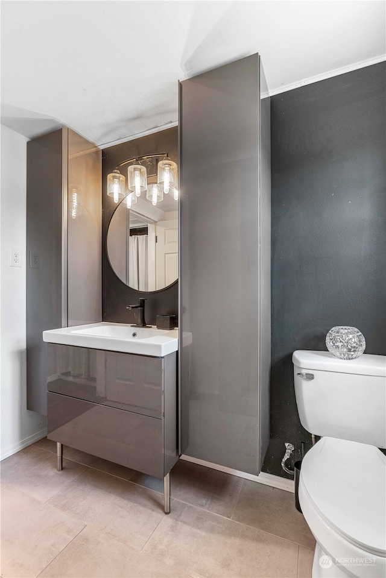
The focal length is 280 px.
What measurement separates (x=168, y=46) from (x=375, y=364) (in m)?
1.73

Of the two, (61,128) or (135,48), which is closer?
(135,48)

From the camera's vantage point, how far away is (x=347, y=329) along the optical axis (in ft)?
4.28

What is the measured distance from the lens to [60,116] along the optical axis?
180cm

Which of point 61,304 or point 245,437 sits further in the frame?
point 61,304

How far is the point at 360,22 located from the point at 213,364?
165 cm

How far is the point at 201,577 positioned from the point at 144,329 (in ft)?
3.84

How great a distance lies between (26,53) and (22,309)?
1515 mm

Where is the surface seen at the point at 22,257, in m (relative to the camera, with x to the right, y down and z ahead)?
(-1.24, -0.23, 2.00)

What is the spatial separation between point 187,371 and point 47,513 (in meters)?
1.00

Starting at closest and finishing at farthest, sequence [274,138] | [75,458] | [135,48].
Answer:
1. [135,48]
2. [274,138]
3. [75,458]

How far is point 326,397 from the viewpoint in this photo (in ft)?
4.09

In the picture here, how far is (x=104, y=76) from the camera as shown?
1.49 meters

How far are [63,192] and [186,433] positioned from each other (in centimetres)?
171

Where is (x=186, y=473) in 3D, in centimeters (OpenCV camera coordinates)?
(-4, 112, 168)

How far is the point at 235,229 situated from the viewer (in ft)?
4.32

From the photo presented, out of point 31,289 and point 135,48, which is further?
point 31,289

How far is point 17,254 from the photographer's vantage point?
196 cm

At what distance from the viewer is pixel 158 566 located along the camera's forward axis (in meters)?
1.12

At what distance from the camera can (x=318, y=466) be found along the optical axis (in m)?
1.04

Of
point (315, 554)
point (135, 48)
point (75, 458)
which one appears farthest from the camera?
point (75, 458)

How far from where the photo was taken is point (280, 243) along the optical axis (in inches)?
60.0

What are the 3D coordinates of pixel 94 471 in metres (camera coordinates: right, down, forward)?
(-0.61, 1.13, 1.71)
